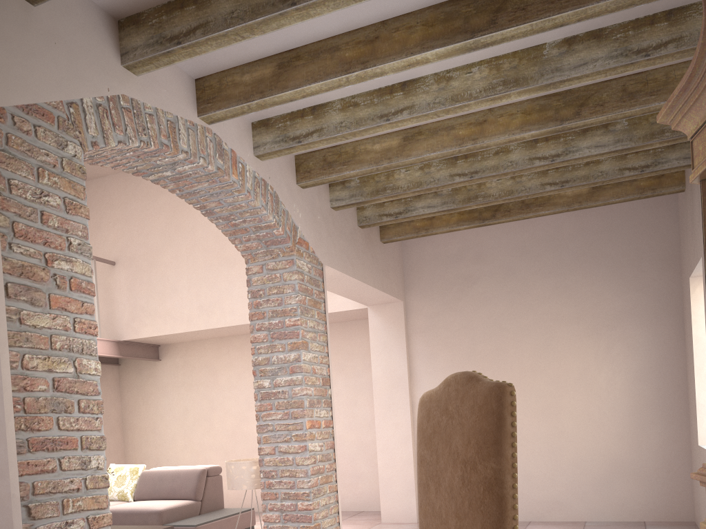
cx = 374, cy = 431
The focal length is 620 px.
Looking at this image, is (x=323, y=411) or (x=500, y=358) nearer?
(x=323, y=411)

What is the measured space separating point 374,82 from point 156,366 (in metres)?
5.86

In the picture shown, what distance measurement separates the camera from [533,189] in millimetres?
4707

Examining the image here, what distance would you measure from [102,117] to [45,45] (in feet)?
1.02

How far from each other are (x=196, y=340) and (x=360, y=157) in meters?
4.65

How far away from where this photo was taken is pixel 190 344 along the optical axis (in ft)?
26.7

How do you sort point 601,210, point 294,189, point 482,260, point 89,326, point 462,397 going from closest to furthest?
point 462,397
point 89,326
point 294,189
point 601,210
point 482,260

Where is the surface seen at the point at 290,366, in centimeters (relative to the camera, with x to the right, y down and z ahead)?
(-57, -44, 423)

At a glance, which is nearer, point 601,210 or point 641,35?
point 641,35

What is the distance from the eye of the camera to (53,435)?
2318 mm

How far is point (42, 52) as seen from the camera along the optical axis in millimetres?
2355

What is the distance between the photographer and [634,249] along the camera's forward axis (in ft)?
18.2

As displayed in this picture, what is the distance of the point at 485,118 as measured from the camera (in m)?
3.76

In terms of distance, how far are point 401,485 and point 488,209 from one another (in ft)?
8.99

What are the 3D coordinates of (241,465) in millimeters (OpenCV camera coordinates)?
(-949, 248, 4476)

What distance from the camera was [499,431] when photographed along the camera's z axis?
1.99 metres

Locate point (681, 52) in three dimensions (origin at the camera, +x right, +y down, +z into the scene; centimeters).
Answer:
(144, -177, 292)

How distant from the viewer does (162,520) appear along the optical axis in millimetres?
5727

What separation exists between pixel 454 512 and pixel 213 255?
5.90 m

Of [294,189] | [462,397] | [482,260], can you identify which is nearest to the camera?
[462,397]

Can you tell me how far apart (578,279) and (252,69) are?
3633mm

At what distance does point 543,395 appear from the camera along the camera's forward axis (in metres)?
5.89

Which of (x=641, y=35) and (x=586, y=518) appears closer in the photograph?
(x=641, y=35)
